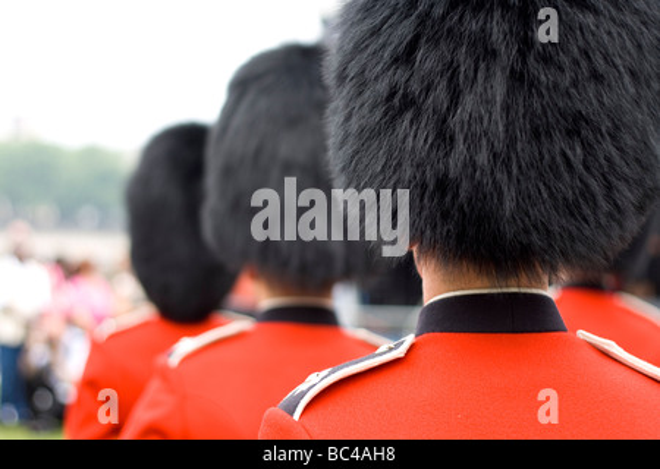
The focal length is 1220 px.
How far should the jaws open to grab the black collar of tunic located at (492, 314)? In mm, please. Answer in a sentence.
The width of the black collar of tunic located at (492, 314) is 42 millimetres.
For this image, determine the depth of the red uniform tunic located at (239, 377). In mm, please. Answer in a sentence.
Measured from the camera, the red uniform tunic located at (239, 377) is 1806 millimetres away.
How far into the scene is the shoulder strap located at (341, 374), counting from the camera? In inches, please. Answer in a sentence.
The z-distance from the camera to the shoulder strap located at (341, 374) is 50.8 inches.
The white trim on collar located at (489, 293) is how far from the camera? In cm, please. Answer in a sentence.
The white trim on collar located at (489, 293) is at a depth of 129.5 centimetres.
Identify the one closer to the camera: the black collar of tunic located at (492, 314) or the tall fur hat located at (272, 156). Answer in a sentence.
Between the black collar of tunic located at (492, 314) and the tall fur hat located at (272, 156), the one more in the foreground is the black collar of tunic.
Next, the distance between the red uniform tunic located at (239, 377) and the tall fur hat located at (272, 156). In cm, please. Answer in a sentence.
The distance separating the red uniform tunic located at (239, 377) and the tall fur hat located at (272, 156) is roughly 46.9 centimetres.
